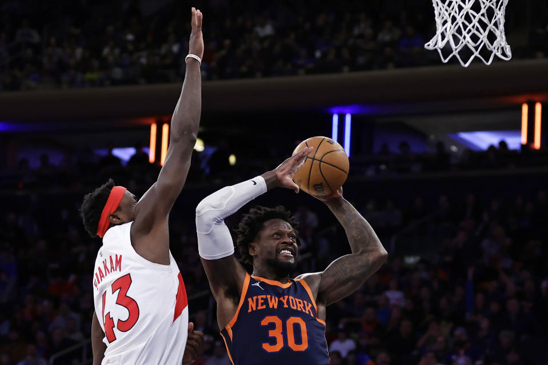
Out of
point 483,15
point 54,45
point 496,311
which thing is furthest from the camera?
point 54,45

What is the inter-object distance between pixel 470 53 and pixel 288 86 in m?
4.48

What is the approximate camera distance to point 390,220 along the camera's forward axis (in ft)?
74.3

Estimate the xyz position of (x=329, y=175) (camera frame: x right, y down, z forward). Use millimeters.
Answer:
(302, -37, 7539)

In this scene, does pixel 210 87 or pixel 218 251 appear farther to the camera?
pixel 210 87

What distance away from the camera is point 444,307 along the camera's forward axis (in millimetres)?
17346

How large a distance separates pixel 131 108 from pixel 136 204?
868 inches

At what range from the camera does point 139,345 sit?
5563mm

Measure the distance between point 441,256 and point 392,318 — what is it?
2.83 metres

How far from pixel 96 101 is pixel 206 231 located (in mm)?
21810

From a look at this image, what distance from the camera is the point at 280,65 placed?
2618 cm

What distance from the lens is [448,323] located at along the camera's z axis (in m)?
17.0

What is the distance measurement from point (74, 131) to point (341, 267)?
27.2 meters

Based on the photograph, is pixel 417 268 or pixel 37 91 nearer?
pixel 417 268

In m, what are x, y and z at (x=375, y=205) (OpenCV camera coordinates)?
(1.69, 0.38, 23.15)

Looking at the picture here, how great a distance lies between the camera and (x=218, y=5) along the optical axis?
3007cm

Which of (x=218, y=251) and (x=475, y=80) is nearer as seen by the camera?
(x=218, y=251)

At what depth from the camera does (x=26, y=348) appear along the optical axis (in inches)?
812

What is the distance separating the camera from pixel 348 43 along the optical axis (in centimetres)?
2576

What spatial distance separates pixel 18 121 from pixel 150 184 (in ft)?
16.3

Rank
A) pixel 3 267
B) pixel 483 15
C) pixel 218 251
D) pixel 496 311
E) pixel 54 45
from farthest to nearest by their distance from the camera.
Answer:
pixel 54 45
pixel 3 267
pixel 496 311
pixel 483 15
pixel 218 251

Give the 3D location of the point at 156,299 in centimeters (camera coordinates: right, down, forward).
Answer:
(-48, 48, 564)

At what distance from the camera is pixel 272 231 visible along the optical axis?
23.4 ft
